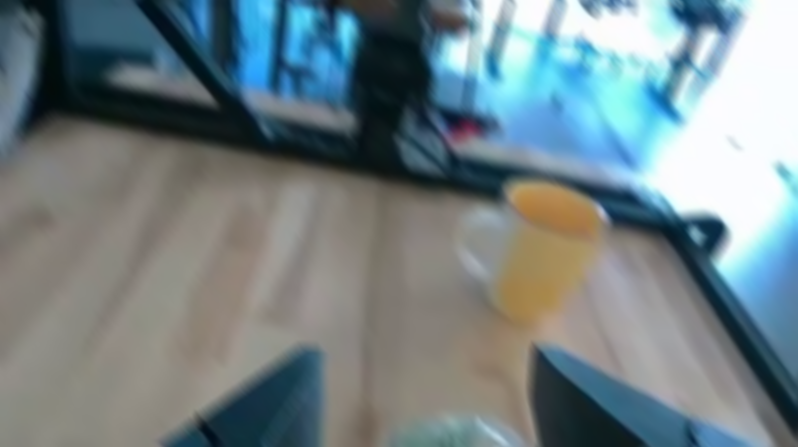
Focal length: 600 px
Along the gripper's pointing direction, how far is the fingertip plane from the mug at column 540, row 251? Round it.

Estimated 34 cm.

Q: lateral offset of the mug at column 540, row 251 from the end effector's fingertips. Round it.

It comes to 11 cm to the right.

